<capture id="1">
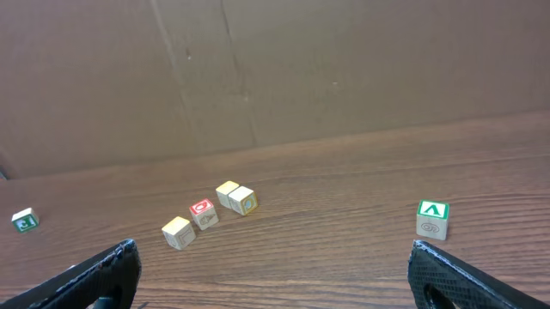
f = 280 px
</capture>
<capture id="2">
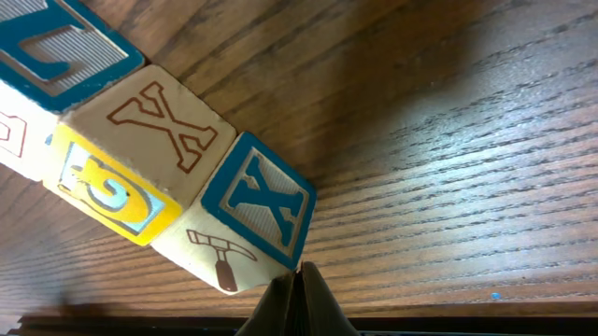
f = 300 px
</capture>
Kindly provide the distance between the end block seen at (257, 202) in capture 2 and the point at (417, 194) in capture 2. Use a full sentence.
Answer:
Taking depth into account, the end block seen at (257, 202) in capture 2 and the point at (417, 194) in capture 2 are 4.6 centimeters apart.
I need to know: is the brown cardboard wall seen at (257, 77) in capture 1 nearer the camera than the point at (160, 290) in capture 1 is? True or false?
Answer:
false
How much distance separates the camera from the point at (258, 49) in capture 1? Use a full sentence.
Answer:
The camera's distance to the point at (258, 49) in capture 1 comes out to 56.5 centimeters.
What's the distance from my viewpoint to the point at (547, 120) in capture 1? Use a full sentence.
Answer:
The camera's distance to the point at (547, 120) in capture 1 comes out to 49.0 centimeters.
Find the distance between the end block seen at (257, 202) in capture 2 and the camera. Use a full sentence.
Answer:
The distance from the camera to the end block seen at (257, 202) in capture 2 is 8.0 centimeters.
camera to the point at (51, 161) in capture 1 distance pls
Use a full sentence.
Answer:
Relative to the camera, the point at (51, 161) in capture 1 sits at a depth of 80.6 centimeters.
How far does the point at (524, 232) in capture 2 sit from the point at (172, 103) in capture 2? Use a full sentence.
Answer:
Measured in 3D, the distance from the point at (172, 103) in capture 2 to the point at (524, 232) in capture 2 is 10.5 centimeters.
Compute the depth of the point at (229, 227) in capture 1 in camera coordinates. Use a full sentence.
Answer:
The depth at the point at (229, 227) in capture 1 is 41.1 centimeters.
